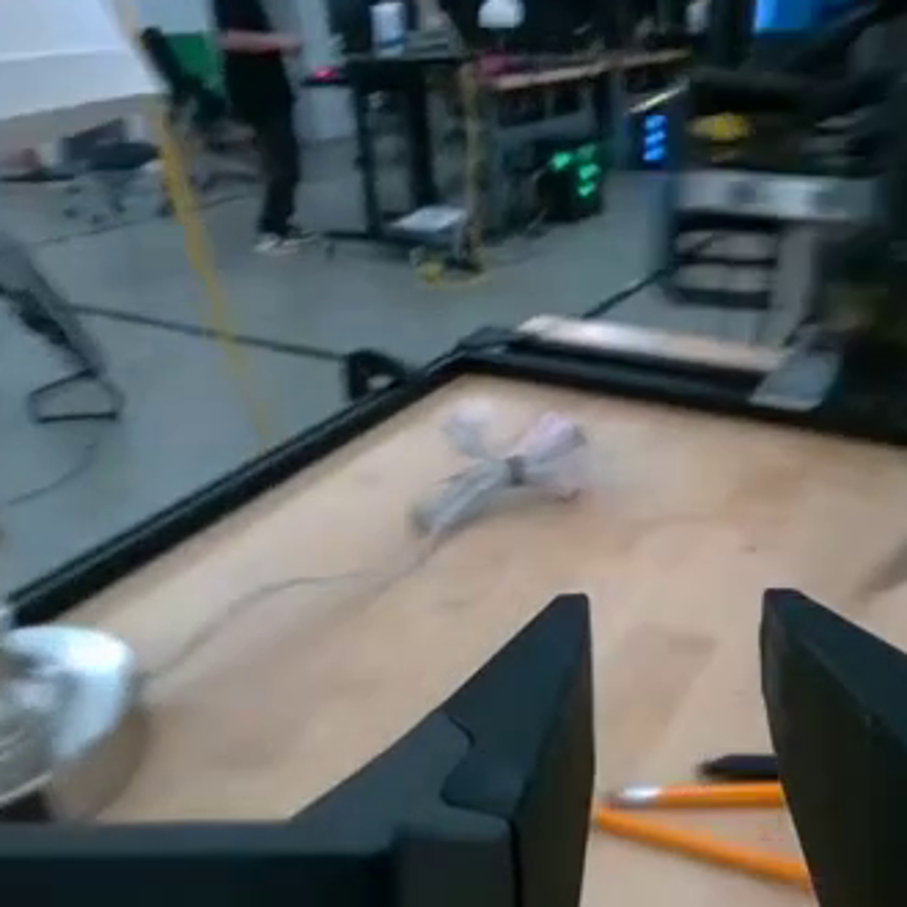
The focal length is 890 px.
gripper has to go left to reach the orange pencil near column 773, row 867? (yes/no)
No.
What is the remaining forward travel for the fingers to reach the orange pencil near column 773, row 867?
18 cm.
